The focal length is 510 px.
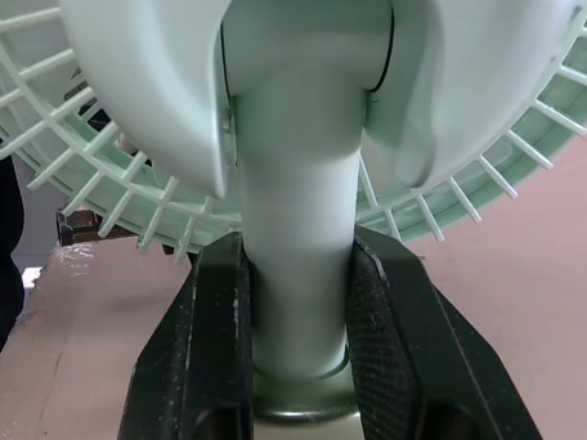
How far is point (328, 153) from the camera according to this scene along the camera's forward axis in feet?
0.229

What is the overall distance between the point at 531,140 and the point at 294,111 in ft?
0.203

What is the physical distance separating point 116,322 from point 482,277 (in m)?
0.186

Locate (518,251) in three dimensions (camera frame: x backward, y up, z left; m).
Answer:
(-0.288, -0.017, -0.123)

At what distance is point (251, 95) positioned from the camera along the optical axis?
6.5 cm

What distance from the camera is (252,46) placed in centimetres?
6.0

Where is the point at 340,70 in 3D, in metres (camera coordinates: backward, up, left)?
(-0.064, 0.019, -0.006)

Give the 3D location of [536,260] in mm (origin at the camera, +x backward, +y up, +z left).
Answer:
(-281, -21, -130)

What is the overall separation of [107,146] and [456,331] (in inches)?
2.94

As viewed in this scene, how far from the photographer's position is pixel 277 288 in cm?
8.2

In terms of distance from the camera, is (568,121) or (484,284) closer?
(568,121)

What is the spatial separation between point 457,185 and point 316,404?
53mm

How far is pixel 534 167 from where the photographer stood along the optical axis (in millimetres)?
107

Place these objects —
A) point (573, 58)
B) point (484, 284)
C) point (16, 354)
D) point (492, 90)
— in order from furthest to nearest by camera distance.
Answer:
point (484, 284) > point (16, 354) > point (573, 58) > point (492, 90)

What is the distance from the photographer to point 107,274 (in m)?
0.269

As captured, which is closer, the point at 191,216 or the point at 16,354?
the point at 191,216

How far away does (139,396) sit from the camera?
0.060 meters

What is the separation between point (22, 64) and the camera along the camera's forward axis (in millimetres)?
89

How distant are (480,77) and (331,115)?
0.061 ft

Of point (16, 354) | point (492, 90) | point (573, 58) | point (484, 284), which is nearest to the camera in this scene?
point (492, 90)

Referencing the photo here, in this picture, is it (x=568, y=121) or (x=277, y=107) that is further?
(x=568, y=121)

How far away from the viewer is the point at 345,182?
7.4 cm

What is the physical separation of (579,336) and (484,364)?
20.7cm
